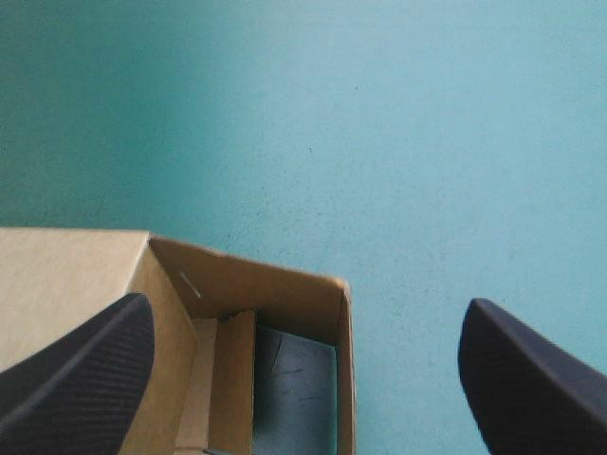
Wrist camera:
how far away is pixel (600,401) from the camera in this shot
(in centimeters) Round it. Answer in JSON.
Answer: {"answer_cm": 8}
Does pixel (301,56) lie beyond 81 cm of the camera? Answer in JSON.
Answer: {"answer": false}
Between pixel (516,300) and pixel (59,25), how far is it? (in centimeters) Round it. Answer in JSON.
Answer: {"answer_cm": 55}
